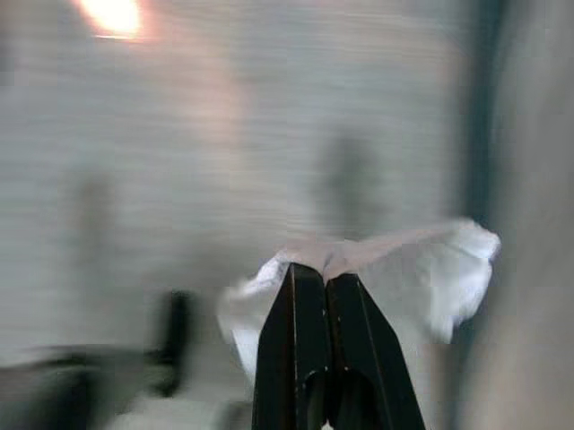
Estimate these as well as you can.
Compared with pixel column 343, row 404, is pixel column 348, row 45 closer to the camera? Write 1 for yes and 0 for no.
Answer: 0
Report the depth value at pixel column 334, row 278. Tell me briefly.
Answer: Pixel column 334, row 278 sits about 3.6 inches away.
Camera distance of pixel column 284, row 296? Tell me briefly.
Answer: Roughly 3.3 inches from the viewpoint.
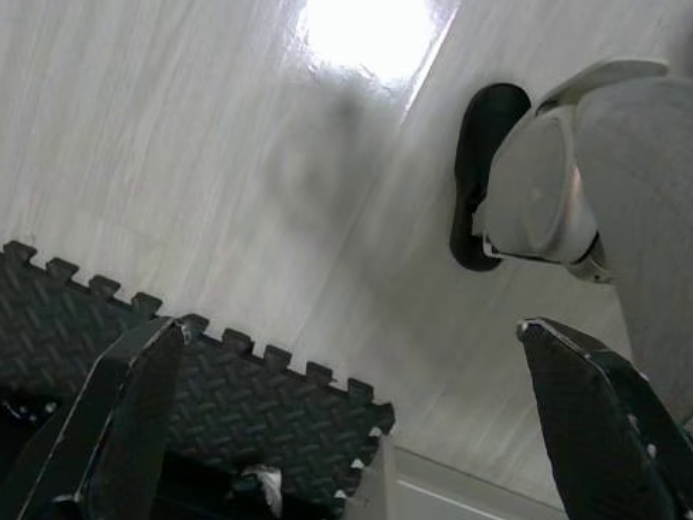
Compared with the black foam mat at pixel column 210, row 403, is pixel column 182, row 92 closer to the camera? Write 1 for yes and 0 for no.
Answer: 1
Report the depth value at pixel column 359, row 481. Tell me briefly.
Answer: Pixel column 359, row 481 sits about 28.9 inches away.
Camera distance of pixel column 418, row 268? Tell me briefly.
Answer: Roughly 26.0 inches from the viewpoint.
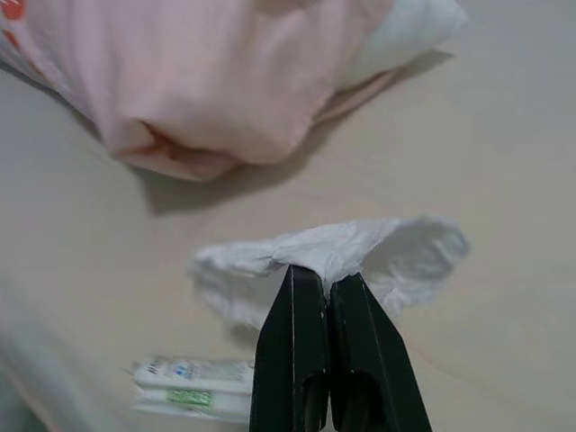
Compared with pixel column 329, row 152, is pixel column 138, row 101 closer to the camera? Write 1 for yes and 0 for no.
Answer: 1
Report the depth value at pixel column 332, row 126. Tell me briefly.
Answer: Pixel column 332, row 126 sits about 14.1 inches away.
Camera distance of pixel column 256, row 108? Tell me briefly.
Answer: Roughly 9.2 inches from the viewpoint.
